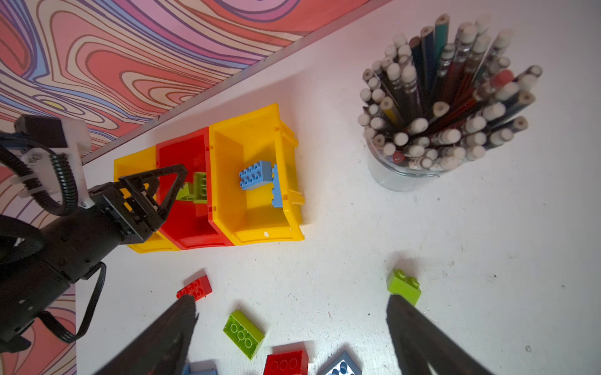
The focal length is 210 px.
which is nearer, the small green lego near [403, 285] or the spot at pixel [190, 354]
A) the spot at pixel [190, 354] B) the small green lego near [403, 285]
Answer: B
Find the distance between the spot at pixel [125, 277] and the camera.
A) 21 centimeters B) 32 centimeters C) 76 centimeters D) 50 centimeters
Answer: D
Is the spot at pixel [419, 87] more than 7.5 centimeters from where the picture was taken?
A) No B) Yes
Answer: B
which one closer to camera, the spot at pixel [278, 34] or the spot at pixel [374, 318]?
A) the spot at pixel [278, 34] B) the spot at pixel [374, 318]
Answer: B
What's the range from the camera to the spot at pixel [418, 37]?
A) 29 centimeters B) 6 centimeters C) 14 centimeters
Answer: C
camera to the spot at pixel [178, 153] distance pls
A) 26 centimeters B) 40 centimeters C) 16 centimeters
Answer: B
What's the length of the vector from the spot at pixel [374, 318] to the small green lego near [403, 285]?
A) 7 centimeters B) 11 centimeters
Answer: A
